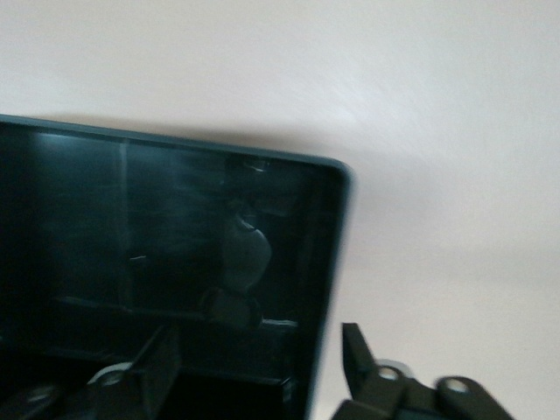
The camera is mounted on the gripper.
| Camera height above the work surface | 278mm. |
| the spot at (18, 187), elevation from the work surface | 0mm. |
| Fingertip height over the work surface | 135mm. |
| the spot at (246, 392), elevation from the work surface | 17mm. |
